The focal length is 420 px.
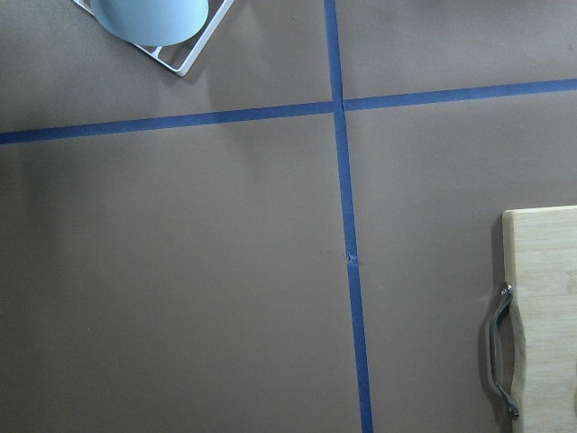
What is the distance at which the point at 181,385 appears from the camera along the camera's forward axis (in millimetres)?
375

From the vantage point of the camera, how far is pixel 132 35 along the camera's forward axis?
264 mm

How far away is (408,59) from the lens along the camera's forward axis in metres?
0.365

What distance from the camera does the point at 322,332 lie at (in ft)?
1.222

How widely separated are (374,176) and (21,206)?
1.030 feet

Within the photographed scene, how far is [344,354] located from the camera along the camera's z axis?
37.3 centimetres

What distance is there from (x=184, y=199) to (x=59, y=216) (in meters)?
0.112

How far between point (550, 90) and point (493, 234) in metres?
0.135

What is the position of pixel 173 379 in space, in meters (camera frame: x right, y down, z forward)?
(-0.103, 0.143, 0.375)

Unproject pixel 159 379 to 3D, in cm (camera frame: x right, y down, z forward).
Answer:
(-11.6, 14.3, 37.5)

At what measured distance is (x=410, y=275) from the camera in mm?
371

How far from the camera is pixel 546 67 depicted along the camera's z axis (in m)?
0.364

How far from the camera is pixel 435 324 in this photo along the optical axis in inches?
14.62

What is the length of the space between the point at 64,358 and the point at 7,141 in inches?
7.86

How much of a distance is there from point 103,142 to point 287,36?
0.610ft

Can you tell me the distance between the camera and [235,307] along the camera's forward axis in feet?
1.222

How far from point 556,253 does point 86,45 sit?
44.3 centimetres

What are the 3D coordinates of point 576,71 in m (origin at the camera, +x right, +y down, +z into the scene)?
(0.251, -0.129, 0.364)
